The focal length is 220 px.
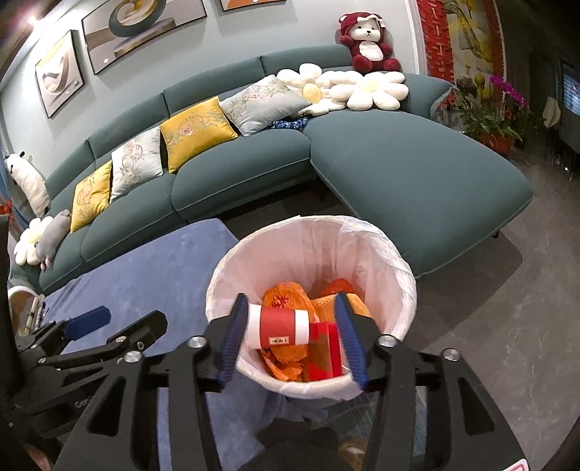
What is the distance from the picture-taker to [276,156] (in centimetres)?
95.6

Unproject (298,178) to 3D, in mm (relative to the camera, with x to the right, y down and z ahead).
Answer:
(32, -317, 1072)

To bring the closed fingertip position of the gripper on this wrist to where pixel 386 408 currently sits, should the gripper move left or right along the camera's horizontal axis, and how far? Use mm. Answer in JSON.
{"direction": "right", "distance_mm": 26}

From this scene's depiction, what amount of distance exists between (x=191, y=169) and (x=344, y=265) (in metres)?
0.955

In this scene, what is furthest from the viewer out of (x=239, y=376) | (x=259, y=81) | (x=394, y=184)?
(x=259, y=81)

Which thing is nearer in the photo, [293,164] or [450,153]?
[450,153]

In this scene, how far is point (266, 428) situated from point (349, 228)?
0.309 metres

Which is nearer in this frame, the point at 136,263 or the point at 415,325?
the point at 136,263

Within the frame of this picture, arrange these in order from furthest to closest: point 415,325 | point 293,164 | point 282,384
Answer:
1. point 293,164
2. point 415,325
3. point 282,384

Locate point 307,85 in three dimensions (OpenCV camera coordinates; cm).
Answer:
(10.8, -103.6, 120.9)

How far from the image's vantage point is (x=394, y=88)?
1.009 m

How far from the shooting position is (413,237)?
47.8cm

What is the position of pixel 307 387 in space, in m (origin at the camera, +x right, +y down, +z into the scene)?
(0.014, 0.127, 0.168)

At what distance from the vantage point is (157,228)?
3.153 feet

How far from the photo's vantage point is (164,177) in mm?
1053

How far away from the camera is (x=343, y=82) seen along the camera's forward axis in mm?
1147

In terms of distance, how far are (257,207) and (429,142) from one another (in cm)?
97.7

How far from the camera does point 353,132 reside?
2.823 feet

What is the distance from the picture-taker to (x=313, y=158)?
935 mm

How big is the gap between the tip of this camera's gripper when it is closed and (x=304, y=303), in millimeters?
221

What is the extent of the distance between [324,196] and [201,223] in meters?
0.847

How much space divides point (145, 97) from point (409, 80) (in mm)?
1830

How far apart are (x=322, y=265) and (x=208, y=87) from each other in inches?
58.18

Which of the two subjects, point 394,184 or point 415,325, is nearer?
point 394,184

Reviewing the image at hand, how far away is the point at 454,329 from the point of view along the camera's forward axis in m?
0.596

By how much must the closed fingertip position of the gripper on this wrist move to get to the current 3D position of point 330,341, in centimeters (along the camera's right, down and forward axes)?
(5.0, 9.3, 14.6)

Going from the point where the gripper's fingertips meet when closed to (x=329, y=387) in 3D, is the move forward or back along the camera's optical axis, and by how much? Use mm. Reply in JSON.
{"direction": "forward", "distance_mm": 37}
